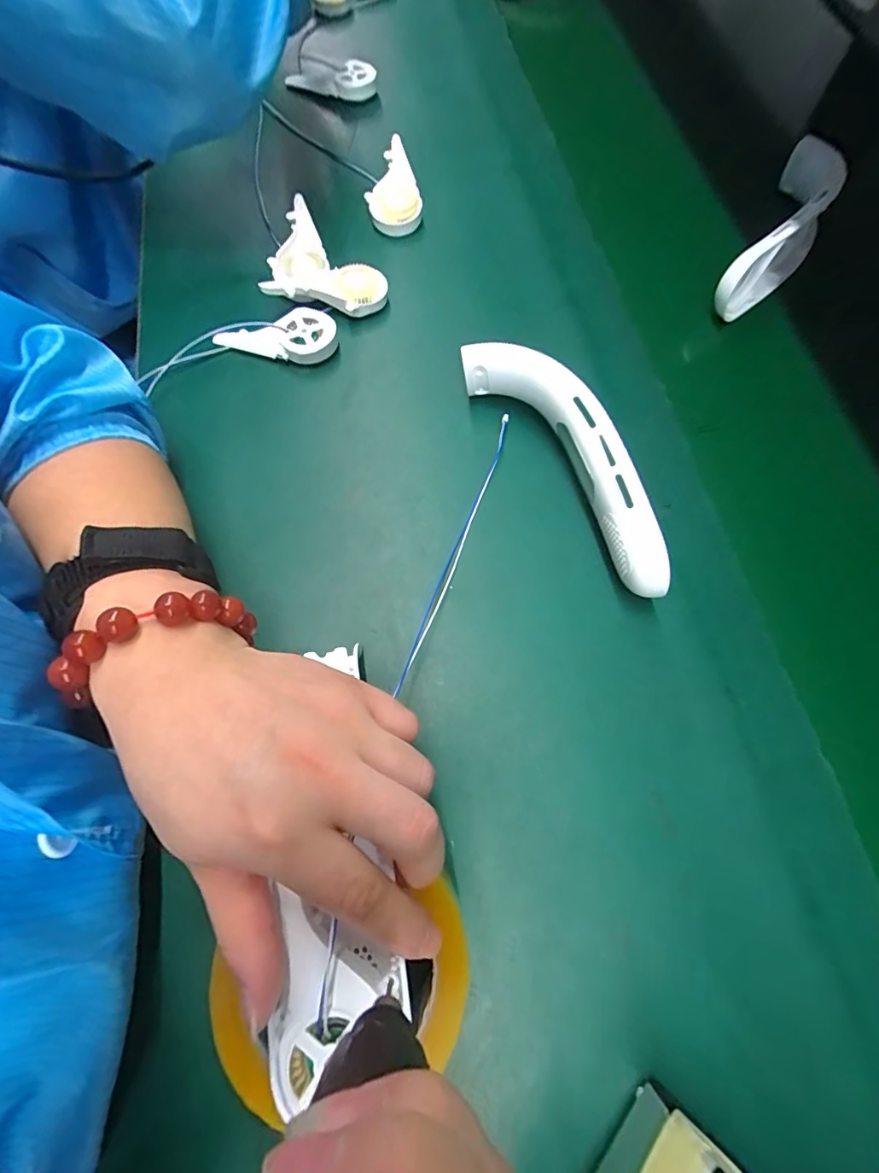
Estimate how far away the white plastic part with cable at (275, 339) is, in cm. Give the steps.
Opposite edges: (216, 333), (333, 355)
Real size ~ 9.1 cm
Apparent size = sqrt((333 - 216)**2 + (355 - 333)**2) = 119 px
Focal length ~ 490 px
Distance from the camera = focal length * real size / apparent size = 490 * 9.1 / 119 = 37.5 cm
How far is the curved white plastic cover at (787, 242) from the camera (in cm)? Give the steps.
Opposite edges: (831, 144), (730, 323)
Real size ~ 16.8 cm
Apparent size = sqrt((831 - 730)**2 + (323 - 144)**2) = 206 px
Distance from the camera = focal length * real size / apparent size = 490 * 16.8 / 206 = 40.0 cm
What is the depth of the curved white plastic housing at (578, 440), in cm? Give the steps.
Opposite edges: (463, 345), (666, 593)
Real size ~ 20.3 cm
Apparent size = sqrt((666 - 463)**2 + (593 - 345)**2) = 320 px
Distance from the camera = focal length * real size / apparent size = 490 * 20.3 / 320 = 31.1 cm
